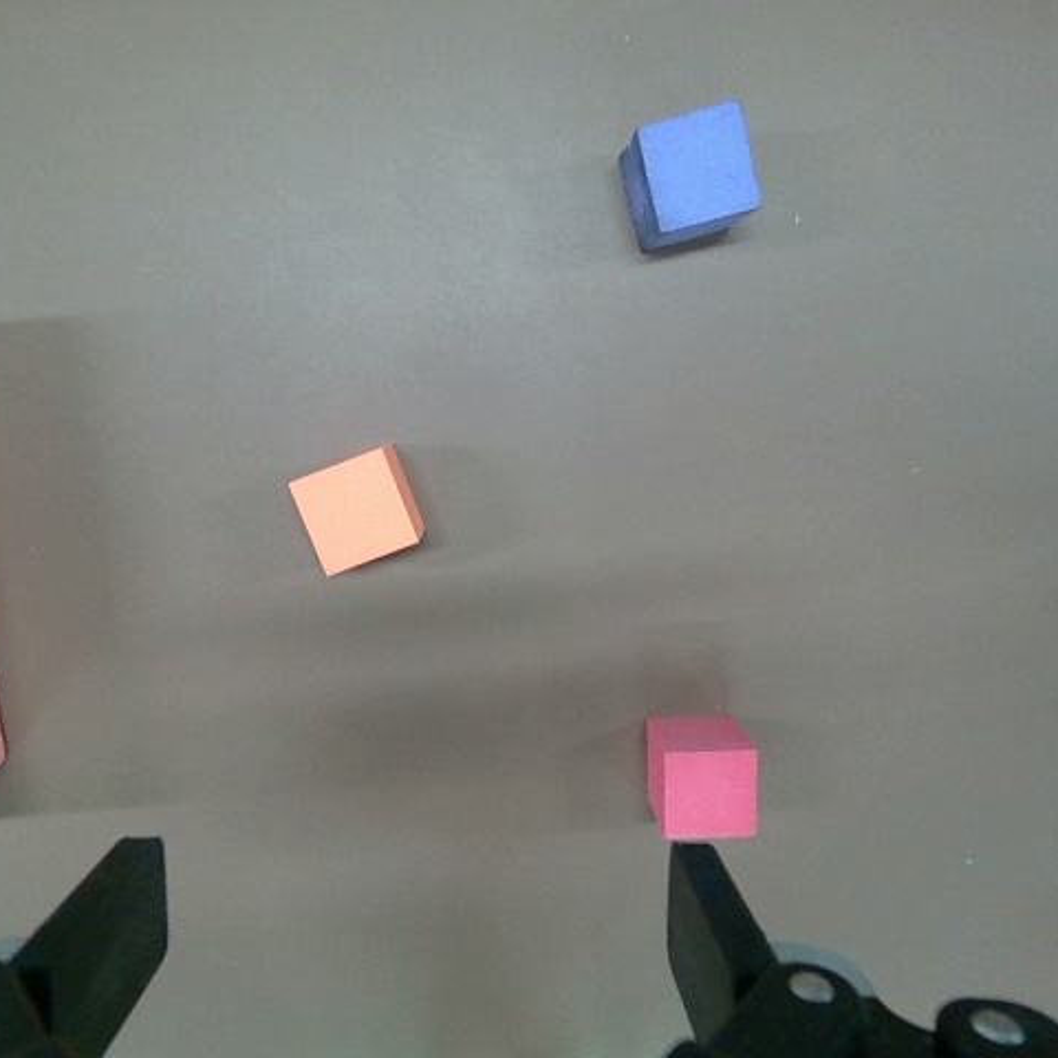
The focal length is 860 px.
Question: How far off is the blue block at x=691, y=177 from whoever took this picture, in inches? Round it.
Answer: 19

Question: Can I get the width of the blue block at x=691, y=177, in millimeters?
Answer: 72

